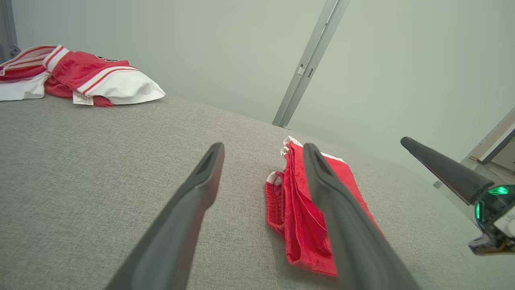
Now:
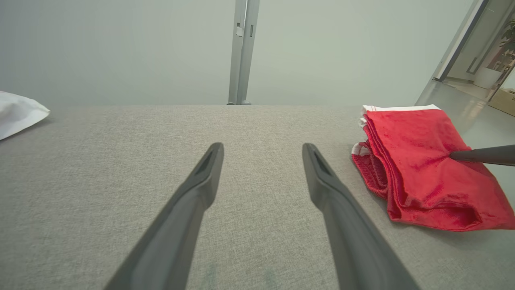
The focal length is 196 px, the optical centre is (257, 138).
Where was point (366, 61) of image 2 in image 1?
[404, 122]
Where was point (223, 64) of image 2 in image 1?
[279, 92]
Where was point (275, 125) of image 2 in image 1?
hidden
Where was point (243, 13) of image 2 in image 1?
[308, 57]
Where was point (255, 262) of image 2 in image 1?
hidden
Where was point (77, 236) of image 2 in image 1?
[184, 178]
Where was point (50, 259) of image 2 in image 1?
[169, 185]
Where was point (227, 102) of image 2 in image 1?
[271, 123]
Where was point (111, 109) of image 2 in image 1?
[198, 104]
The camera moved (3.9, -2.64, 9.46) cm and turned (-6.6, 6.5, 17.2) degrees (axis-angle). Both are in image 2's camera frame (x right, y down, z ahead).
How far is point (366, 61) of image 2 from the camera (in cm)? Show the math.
Match in image 1: (404, 122)
Lens distortion: small
Without the rotation = (404, 122) rotated by (6.6, -6.5, -17.2) degrees = (362, 63)
Shift in x = 362 − 366 = -4 px, too small to triangulate
Depth ≈ 79.3 cm
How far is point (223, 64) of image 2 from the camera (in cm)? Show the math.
Match in image 1: (279, 92)
Lens distortion: small
Without the rotation = (279, 92) rotated by (6.6, -6.5, -17.2) degrees = (239, 67)
Shift in x = 239 − 223 = 16 px
Pixels from centre = 239 − 257 = -18 px
Depth = (focal length × move right − pixels from centre × move ahead) / shift = (196 × 3.9 − (-18) × 9.46) / 16 = (764.4 − (-170.28)) / 16 = 934.68 / 16 = 58.4 cm
